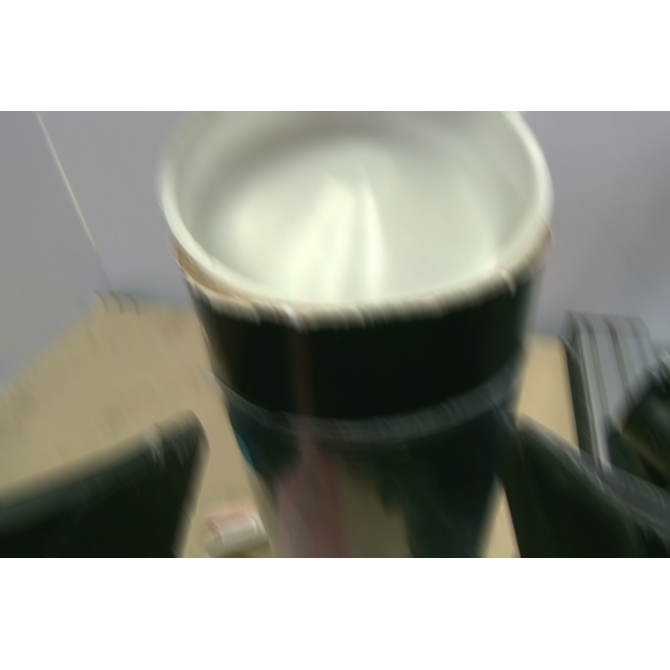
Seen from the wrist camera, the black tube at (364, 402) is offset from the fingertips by 0.4 cm right.
